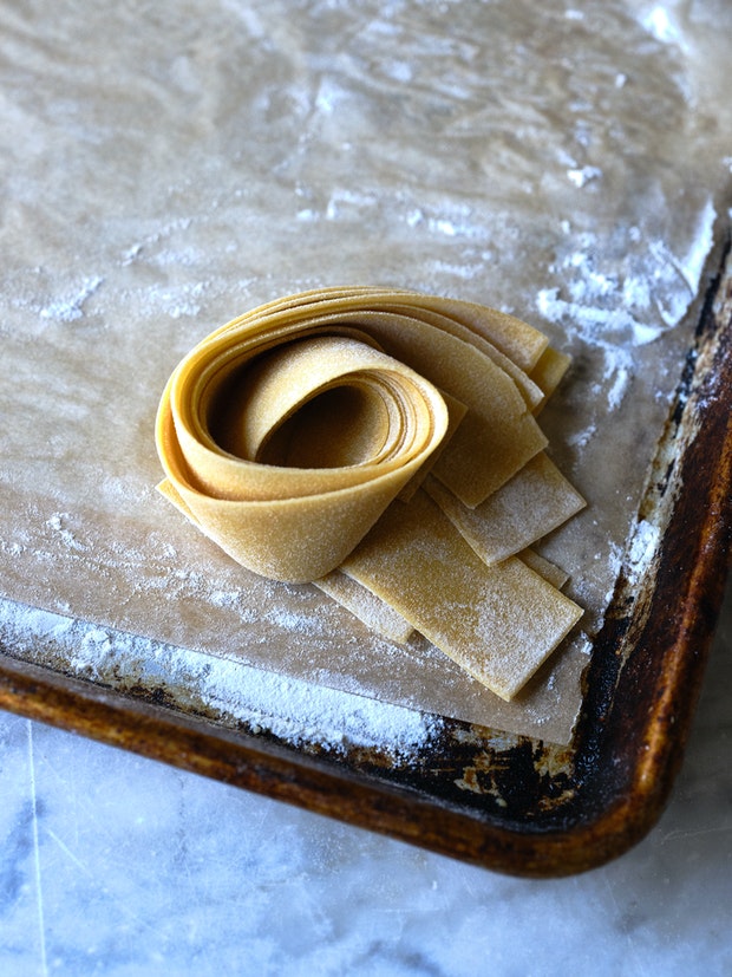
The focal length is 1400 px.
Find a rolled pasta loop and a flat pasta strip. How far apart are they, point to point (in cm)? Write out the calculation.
Rolled pasta loop: pixel (365, 455), depth ≈ 40.0 cm
Flat pasta strip: pixel (463, 597), depth ≈ 39.1 cm
Difference in the image plane ≈ 4.8 cm
Depth difference = 40.0 − 39.1 = 0.9 cm
Total distance = √(difference in the image plane² + depth difference²) = √(4.8² + 0.9²) = 4.9 cm
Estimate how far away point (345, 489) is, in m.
0.370
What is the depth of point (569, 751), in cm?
38.0
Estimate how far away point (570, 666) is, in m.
0.389
